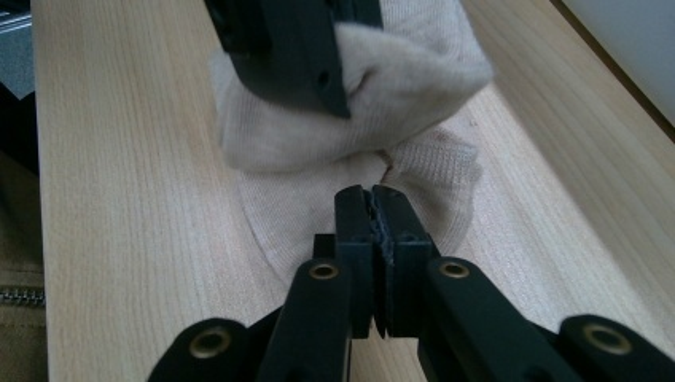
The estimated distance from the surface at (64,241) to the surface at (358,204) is 10.9 cm.
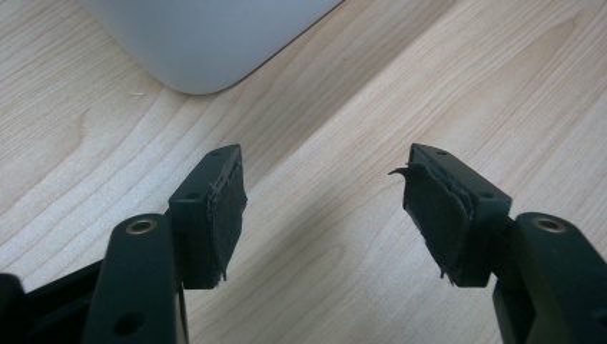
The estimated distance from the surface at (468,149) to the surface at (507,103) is 3.7 cm.
